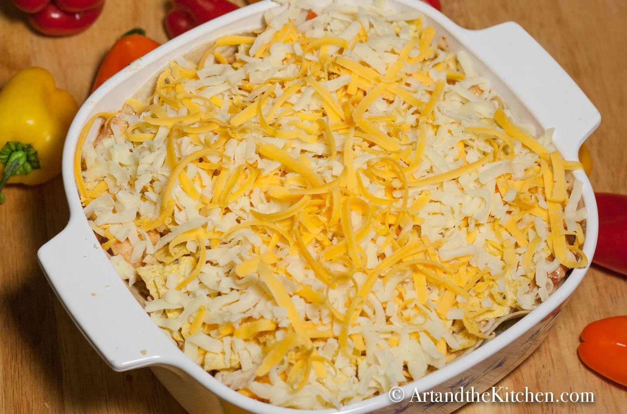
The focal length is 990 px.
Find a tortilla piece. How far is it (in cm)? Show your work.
Pixel: (162, 272)
Opposite edges: (145, 283), (196, 260)
Size in pixels = sqrt((196 - 145)^2 + (283 - 260)^2) = 56 px
Real size: about 3.0 cm
Depth = focal length * real size / size in pixels = 990 * 3.0 / 56 = 53.0 cm
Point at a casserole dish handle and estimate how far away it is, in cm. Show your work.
Pixel: (102, 301)
Opposite edges: (54, 237), (148, 364)
Size in pixels = sqrt((148 - 54)^2 + (364 - 237)^2) = 158 px
Real size: about 8.1 cm
Depth = focal length * real size / size in pixels = 990 * 8.1 / 158 = 50.8 cm
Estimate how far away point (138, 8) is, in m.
0.787
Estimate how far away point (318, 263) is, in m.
0.513
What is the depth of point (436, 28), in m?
0.627
